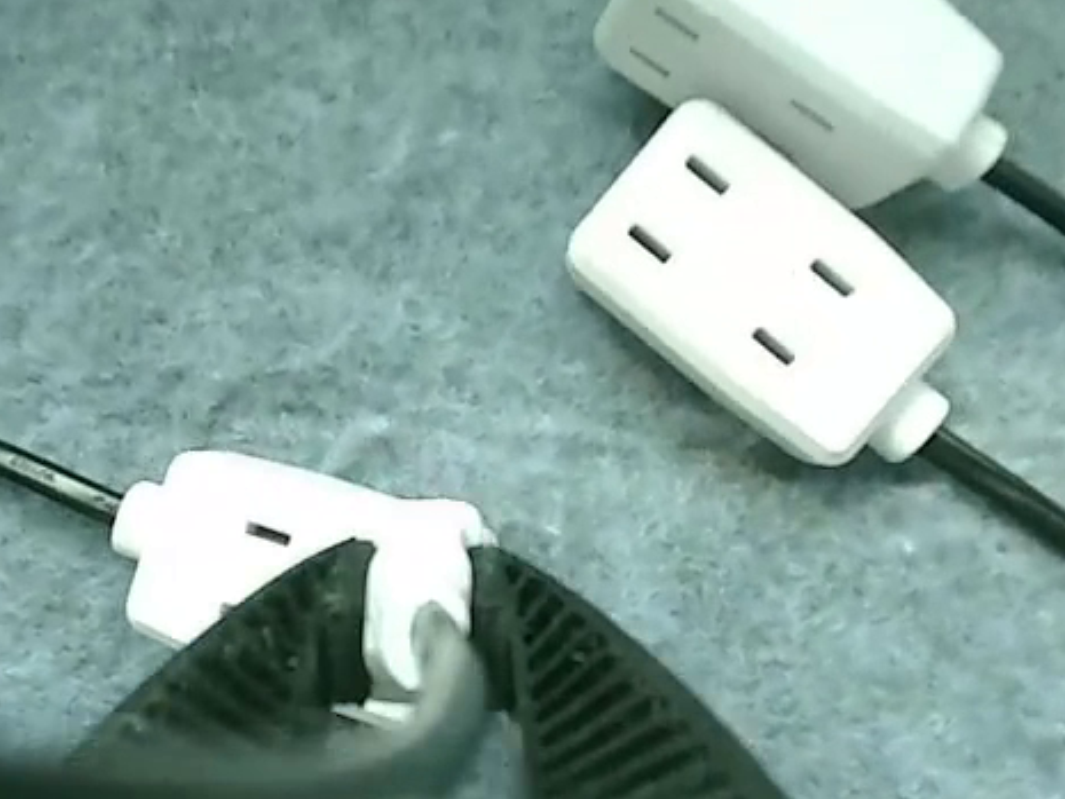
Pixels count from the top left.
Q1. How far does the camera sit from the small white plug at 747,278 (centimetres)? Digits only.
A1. 14.0

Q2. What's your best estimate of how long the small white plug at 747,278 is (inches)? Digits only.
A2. 2.3

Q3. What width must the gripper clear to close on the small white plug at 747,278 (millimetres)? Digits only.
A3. 31

